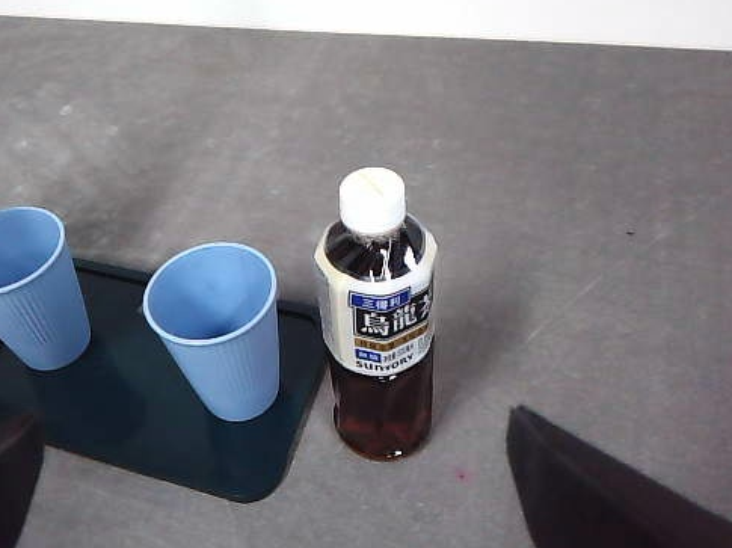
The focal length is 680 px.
### Imagine arms parked at each side of the frame. Which arm, left or right, would need to stretch more to reach the tray near (119, 406)?
Right.

### If the image were mistakenly rotated 180 degrees, which side of centre would the tray near (119, 406) land on, right or left?
Right.

